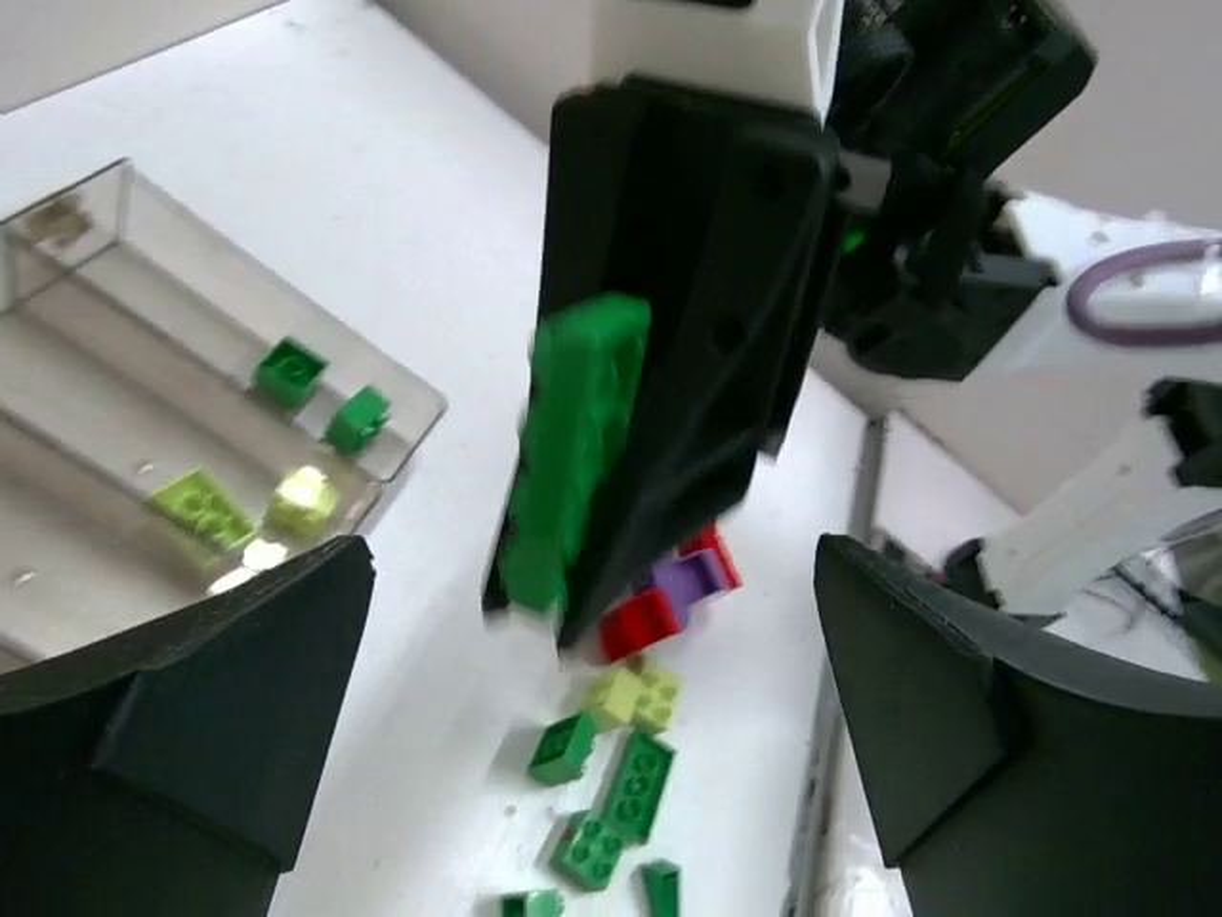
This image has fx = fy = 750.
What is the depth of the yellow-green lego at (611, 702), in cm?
47.3
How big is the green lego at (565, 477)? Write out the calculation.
True size ≈ 6.9 cm
Opposite edges: (541, 611), (598, 299)
Apparent size = √((598 - 541)² + (611 - 299)²) = 317 px
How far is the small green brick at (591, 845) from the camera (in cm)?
40.9
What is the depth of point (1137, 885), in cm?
6.3
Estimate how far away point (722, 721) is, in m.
0.546
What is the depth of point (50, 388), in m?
0.400
